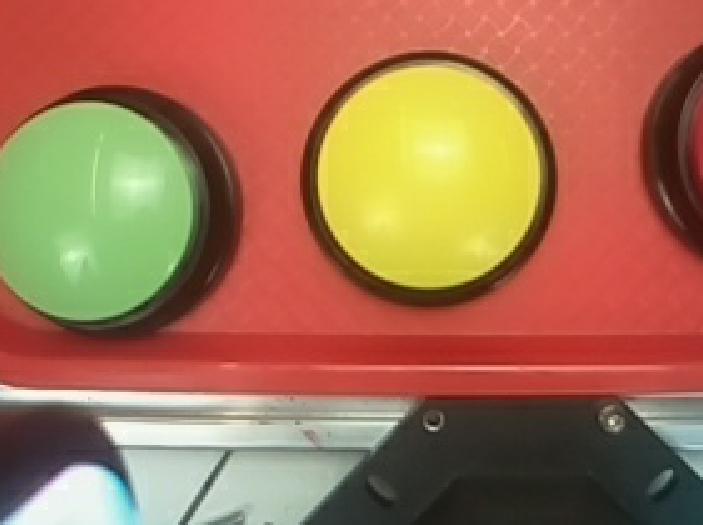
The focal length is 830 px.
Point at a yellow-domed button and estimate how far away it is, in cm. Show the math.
Location: (429, 168)
Opposite edges: (306, 178), (551, 178)
Apparent size = 551 - 306 = 245 px
Physical size: about 7.9 cm
Depth = focal length * physical size / apparent size = 830 * 7.9 / 245 = 26.8 cm
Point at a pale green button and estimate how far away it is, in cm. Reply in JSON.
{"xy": [91, 193], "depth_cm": 24.8}
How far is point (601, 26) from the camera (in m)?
0.305
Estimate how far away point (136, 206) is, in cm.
24.9
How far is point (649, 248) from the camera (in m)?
0.297
